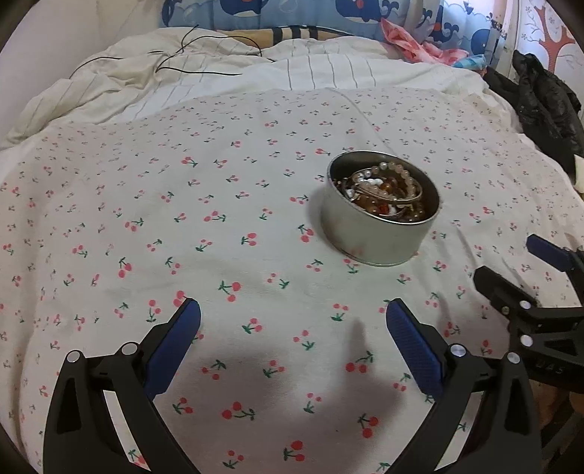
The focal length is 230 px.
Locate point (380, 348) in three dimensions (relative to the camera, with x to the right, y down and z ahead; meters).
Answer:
(0.057, 0.071, 0.128)

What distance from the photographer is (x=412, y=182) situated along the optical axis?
0.184 m

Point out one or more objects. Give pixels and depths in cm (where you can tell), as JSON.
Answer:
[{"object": "black cable", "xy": [191, 72]}, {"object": "round silver tin", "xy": [380, 236], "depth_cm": 15.0}, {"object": "cherry-print bedsheet", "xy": [218, 225], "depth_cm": 18.4}, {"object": "rumpled striped duvet", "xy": [237, 82], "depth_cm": 41.3}]

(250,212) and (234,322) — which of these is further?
(250,212)

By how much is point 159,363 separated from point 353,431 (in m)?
0.113

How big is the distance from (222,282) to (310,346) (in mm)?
73

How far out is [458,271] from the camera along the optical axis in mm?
159

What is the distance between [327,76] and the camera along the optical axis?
17.82 inches

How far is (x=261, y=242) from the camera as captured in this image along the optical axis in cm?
17.5

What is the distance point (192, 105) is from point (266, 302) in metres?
0.396

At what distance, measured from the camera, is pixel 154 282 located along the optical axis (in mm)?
151

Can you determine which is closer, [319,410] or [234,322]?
[319,410]

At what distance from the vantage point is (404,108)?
1.124 ft

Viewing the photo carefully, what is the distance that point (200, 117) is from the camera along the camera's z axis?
31.7 cm

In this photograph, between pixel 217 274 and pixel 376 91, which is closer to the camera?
pixel 217 274

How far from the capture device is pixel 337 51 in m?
0.576

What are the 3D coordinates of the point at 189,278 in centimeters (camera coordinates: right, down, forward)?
(-7.4, 3.0, 15.4)

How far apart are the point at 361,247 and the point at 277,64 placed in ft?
1.692
